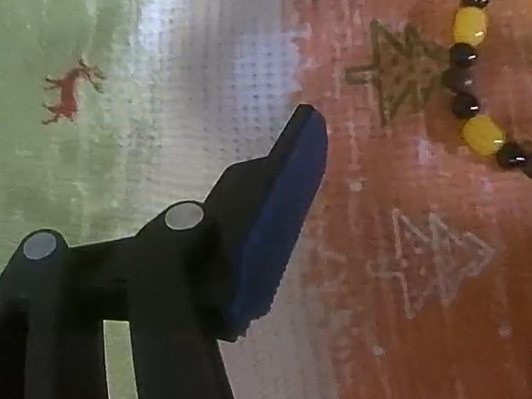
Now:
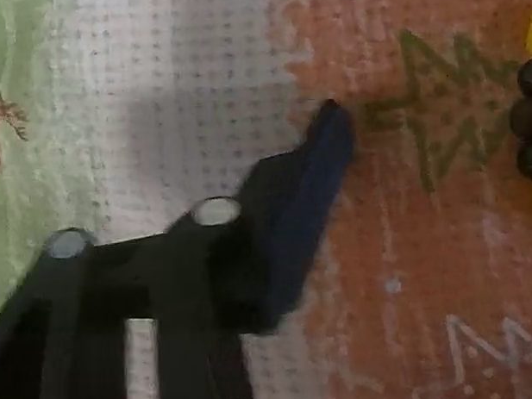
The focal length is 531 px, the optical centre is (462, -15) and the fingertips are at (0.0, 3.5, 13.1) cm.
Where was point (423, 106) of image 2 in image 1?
[383, 70]
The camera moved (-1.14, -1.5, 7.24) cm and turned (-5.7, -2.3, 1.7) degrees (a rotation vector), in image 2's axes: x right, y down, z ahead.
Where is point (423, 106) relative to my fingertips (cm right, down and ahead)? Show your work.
Same point in image 1: (383, 70)
Lens distortion: small
With the camera's turn undone = (383, 70) rotated by (5.7, 2.3, -1.7) degrees = (407, 18)
Shift in y = 18 - 106 = -88 px
Pixels from centre = 18 - (-15) = 33 px
Depth = (focal length * move down - pixels from centre * move ahead) / shift = (531 * (-1.5) - 33 * 7.24) / (-88) = (-796.5 - 238.92) / (-88) = -1035.42 / (-88) = 11.8 cm
Right of the camera = (x - centre x) * depth / focal length = (423 - 462) * 11.8 / 531 = -0.9 cm
Down from the camera = (y - centre y) * depth / focal length = (106 - (-15)) * 11.8 / 531 = 2.7 cm
Offset = (right, down, depth) - fingertips = (-0.9, 2.7, 11.8) - (0.0, 3.5, 13.1) = (-0.9, -0.8, -1.3) cm
Between the fingers? maybe
